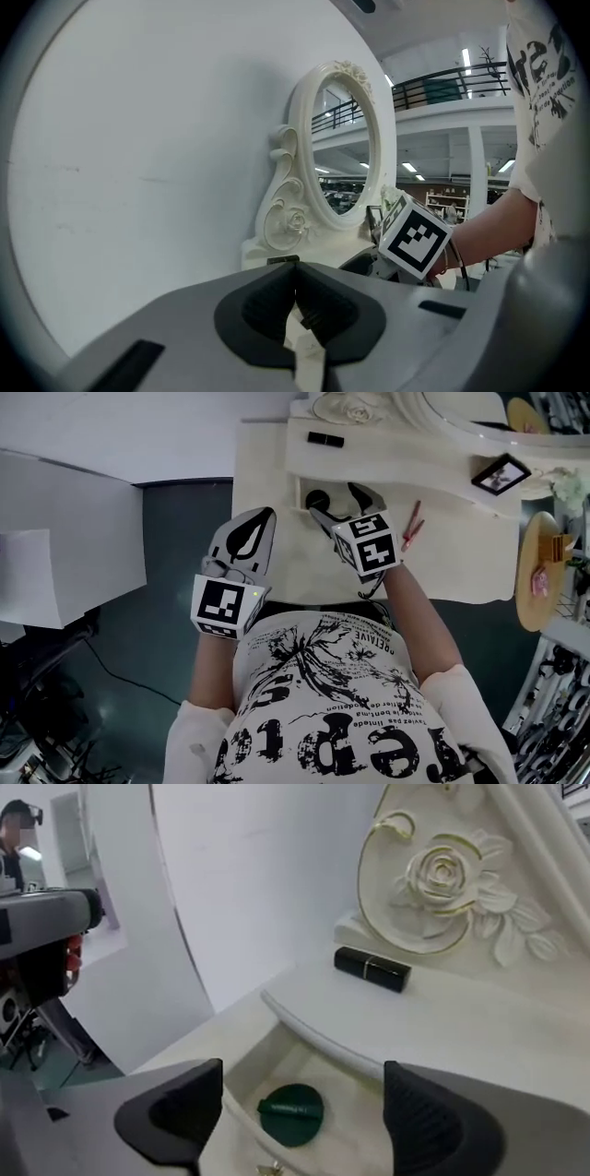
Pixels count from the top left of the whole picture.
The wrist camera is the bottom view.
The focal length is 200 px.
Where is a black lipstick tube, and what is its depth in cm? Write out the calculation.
Pixel: (374, 968)
Opposite edges: (334, 957), (407, 980)
Size in the image = sqrt((407 - 334)^2 + (980 - 957)^2) = 77 px
Actual size: about 7.4 cm
Distance = focal length * actual size / size in the image = 200 * 7.4 / 77 = 19.2 cm
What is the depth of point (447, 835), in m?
0.127
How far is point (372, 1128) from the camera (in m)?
0.139
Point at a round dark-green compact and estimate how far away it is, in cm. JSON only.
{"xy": [292, 1111], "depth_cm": 15.0}
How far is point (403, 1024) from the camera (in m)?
0.139
